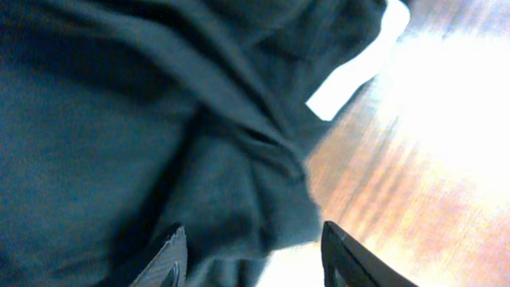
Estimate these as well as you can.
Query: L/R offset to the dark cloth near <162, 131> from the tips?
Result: left: 4.0 centimetres
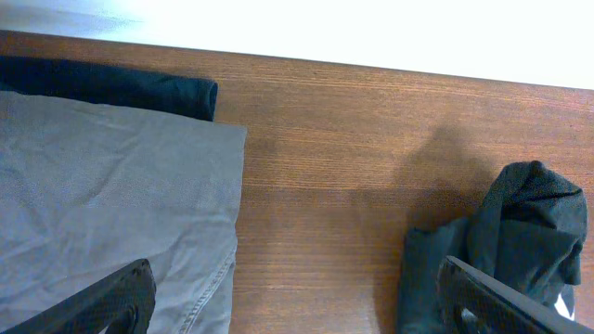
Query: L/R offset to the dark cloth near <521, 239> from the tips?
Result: right: 22.0 centimetres
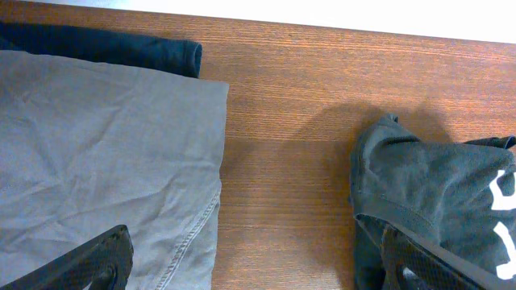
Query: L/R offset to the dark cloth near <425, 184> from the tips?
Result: right: 17.0 centimetres
